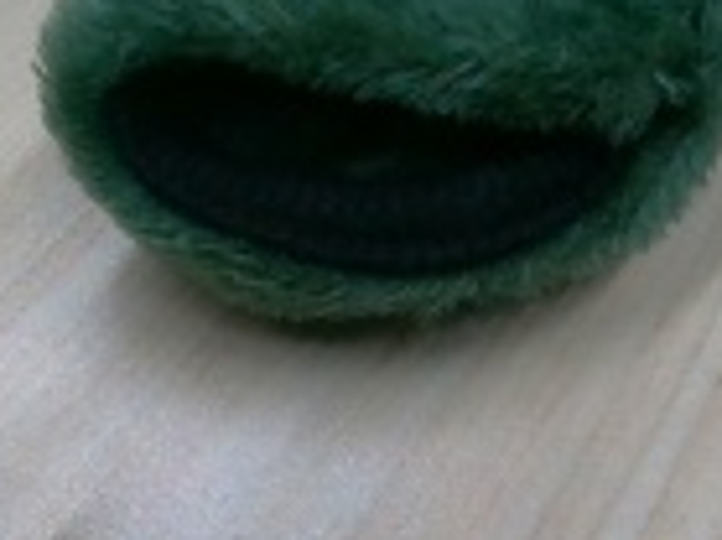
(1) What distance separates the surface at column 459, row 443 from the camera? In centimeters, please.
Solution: 11.1 centimeters, roughly.
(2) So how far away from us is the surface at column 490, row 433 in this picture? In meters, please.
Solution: Maybe 0.112 meters.
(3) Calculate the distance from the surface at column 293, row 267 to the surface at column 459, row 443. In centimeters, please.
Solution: They're about 2.4 centimeters apart.
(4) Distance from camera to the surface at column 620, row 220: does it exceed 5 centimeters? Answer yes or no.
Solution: yes
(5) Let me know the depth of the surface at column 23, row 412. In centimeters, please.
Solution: Close to 11.2 centimeters.
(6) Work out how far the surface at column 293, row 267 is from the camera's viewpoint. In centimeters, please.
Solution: Looks like 11.0 centimeters.
